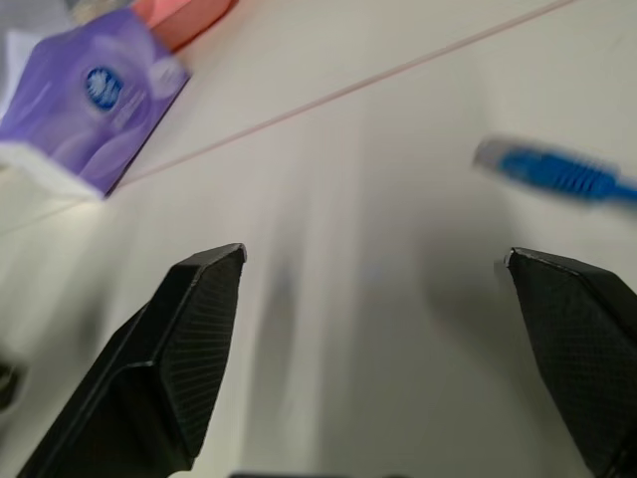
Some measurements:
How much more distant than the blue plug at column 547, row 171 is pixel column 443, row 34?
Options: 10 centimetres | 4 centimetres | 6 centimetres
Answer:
6 centimetres
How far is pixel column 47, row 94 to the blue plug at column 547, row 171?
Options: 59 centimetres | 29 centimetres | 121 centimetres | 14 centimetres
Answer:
29 centimetres
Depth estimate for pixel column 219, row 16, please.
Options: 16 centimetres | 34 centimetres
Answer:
34 centimetres
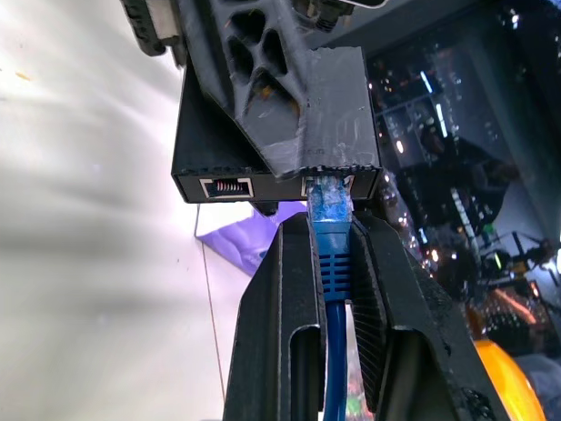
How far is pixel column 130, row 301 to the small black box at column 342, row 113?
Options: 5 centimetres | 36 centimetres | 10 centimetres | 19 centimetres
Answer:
19 centimetres
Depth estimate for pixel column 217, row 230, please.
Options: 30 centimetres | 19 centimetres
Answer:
30 centimetres
